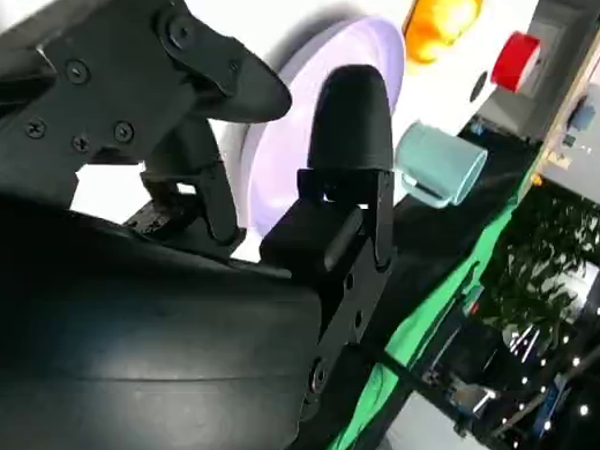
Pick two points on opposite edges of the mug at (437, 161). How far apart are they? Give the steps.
Physical span ≈ 8.9 cm
Opposite edges: (420, 200), (450, 135)
Span in the image = sqrt((450 - 420)^2 + (200 - 135)^2) = 72 px
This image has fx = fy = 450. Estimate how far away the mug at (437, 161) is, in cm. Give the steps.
Distance = focal length * physical span / span in the image = 450 * 8.9 / 72 = 55.6 cm
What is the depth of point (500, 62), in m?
0.759
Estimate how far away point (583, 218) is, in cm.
396.9
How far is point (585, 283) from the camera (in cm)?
438.1
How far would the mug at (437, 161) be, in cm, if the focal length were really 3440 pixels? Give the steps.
Distance = focal length * physical span / span in the image = 3440 * 8.9 / 72 = 425.2 cm
